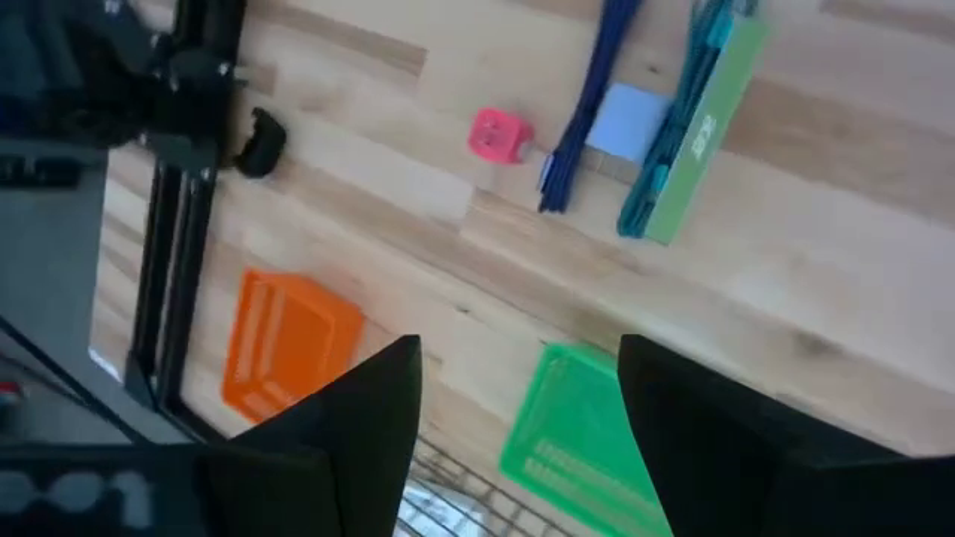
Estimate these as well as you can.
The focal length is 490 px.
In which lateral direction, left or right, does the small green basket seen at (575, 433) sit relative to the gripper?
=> I'd say right.
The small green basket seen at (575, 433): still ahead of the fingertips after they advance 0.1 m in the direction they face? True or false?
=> true
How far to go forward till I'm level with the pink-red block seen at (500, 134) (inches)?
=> 10.1 in more.
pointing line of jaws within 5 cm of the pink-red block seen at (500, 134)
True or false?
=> true
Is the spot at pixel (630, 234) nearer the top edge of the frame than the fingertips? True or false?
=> True.
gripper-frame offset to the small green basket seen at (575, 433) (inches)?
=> It's 2.5 in right, 7.8 in down and 8.8 in forward in the gripper's frame.
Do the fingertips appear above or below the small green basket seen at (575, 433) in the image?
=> In the image, the fingertips are above the small green basket seen at (575, 433).
